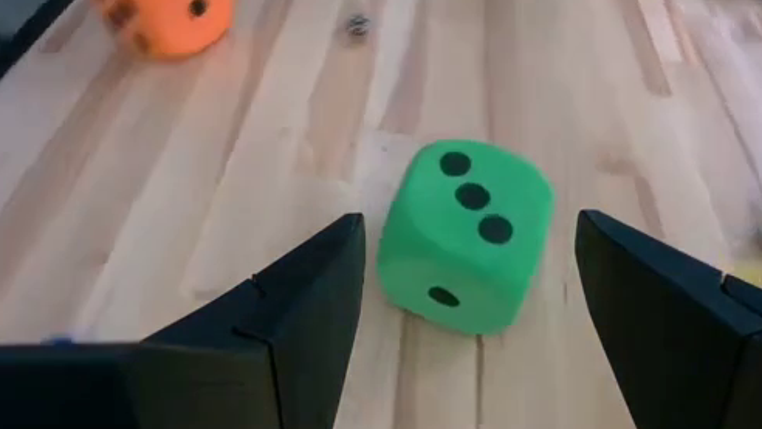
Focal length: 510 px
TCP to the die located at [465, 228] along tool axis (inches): 4.7
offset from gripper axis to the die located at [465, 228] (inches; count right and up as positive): 0.2, -2.4
